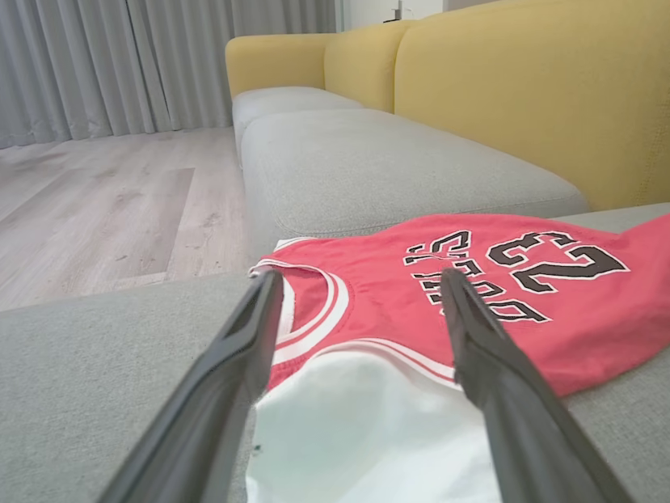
Can you tell if the wooden floor seen at (x=47, y=205) is more than 0.8 m away from the camera? Answer: Yep.
The surface at (x=34, y=65) and the wooden floor seen at (x=47, y=205): distance? Give it in m. Roughly is fine. Reply in plain English. Answer: About 1.88 m apart.
How far is the yellow backrest seen at (x=596, y=83) from where the picture was taken? Give it in m. Roughly is fine. Reply in plain English. Answer: The depth is 0.65 m.
Which one's nearer, the surface at (x=220, y=314) or the surface at (x=557, y=60)? Reply in plain English. Answer: The surface at (x=220, y=314), by the look of it.
Compare the depth of the surface at (x=167, y=91) and the surface at (x=187, y=352). Which is farther? Reply in plain English. Answer: The surface at (x=167, y=91) lies farther out.
Judging by depth only, is the surface at (x=469, y=126) nearer to the viewer than the surface at (x=162, y=203)? Answer: Yep.
